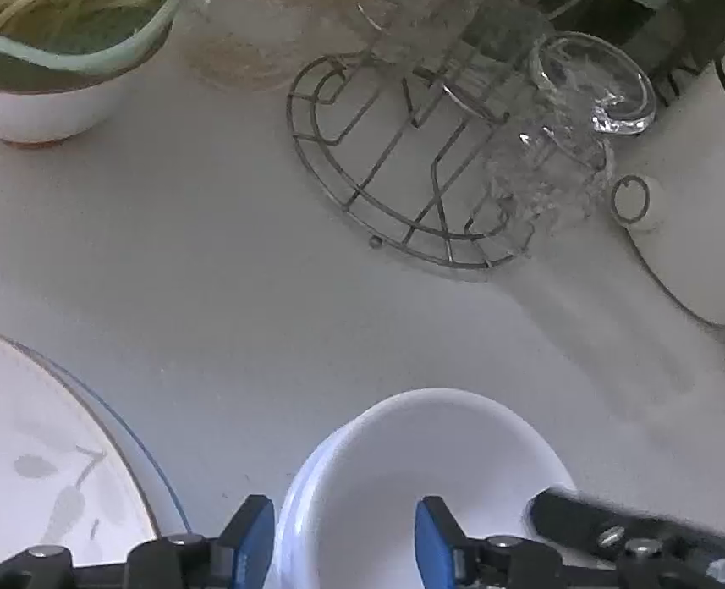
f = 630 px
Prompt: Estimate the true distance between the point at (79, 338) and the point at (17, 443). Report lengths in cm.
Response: Roughly 6.2 centimeters.

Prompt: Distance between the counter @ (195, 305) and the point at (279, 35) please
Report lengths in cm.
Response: Roughly 17.3 centimeters.

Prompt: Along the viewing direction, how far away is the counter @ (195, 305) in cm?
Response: Roughly 26.8 centimeters.

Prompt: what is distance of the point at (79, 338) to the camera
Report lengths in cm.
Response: Roughly 23.8 centimeters.

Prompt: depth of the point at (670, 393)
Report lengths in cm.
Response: Roughly 37.9 centimeters.

